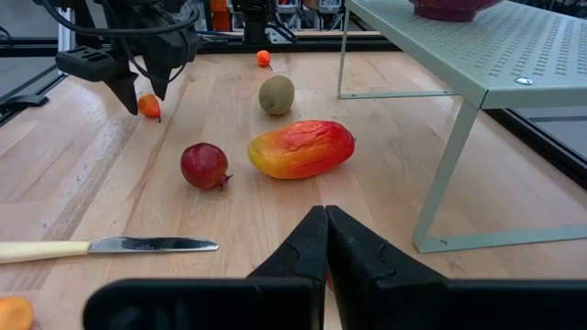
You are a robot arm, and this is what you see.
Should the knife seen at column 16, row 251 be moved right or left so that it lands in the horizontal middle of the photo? right
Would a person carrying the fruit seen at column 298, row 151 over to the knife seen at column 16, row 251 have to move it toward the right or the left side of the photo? left
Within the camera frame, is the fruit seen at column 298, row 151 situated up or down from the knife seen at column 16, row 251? up
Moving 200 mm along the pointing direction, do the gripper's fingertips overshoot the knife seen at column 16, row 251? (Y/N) Y
